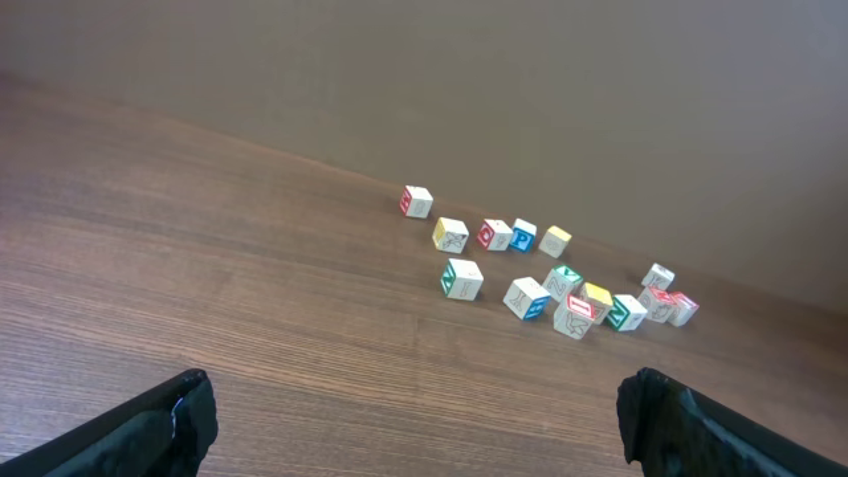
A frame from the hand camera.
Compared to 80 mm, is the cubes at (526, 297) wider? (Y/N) N
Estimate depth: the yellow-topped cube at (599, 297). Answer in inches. 18.6 in
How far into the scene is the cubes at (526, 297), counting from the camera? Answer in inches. 17.0 in
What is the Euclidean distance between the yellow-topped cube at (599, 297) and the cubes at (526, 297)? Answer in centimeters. 10.0 cm
